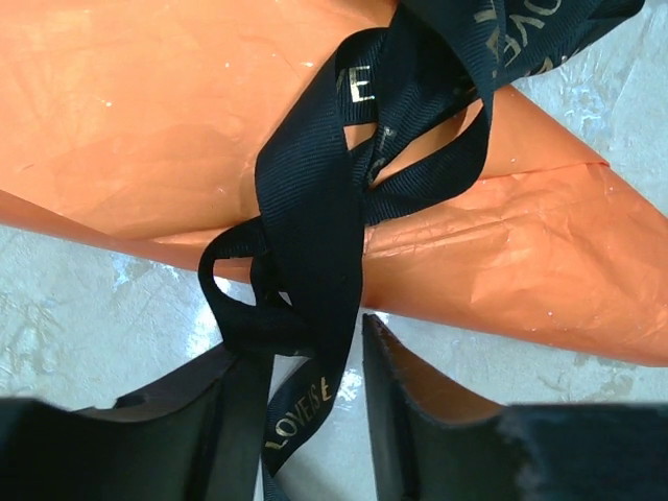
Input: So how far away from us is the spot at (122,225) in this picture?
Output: approx. 10.9 cm
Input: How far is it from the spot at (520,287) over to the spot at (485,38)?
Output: approx. 7.8 cm
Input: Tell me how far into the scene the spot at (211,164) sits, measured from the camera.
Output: approx. 11.0 cm
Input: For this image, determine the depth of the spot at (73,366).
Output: approx. 16.9 cm
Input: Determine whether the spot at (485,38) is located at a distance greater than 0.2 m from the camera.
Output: no
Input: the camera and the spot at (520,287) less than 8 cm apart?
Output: no
